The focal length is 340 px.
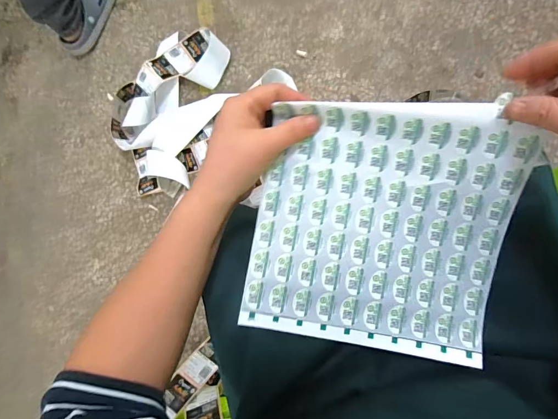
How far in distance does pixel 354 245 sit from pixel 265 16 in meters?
0.712

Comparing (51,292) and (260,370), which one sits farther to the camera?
(51,292)

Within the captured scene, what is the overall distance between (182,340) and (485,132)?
0.305 m

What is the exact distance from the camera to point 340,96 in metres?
0.751

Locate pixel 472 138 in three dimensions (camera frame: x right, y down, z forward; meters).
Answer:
(0.150, -0.055, 0.250)

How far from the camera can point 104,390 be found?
26.3 centimetres

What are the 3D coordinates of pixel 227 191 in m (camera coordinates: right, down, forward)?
(-0.040, -0.014, 0.274)

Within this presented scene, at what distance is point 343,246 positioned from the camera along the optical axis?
292mm

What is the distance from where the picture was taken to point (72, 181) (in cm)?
88.1

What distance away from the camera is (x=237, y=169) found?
272 millimetres

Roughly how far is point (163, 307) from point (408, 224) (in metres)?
0.216

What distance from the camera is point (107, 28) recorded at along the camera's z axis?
2.930 feet

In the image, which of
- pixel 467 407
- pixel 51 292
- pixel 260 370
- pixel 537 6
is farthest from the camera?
pixel 51 292

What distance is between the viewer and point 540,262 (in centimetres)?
29.7

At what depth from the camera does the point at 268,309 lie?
295 millimetres

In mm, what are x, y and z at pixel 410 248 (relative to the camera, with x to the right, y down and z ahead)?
(116, 34, 287)

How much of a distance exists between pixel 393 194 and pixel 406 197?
11mm

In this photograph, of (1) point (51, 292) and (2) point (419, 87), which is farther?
(1) point (51, 292)

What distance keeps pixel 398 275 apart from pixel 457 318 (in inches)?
2.52

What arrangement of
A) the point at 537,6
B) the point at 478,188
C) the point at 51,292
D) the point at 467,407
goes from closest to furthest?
the point at 467,407 < the point at 478,188 < the point at 537,6 < the point at 51,292

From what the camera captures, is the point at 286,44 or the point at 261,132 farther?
the point at 286,44

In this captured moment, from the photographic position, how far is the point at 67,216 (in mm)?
874

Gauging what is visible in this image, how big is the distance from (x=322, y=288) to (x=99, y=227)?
734mm
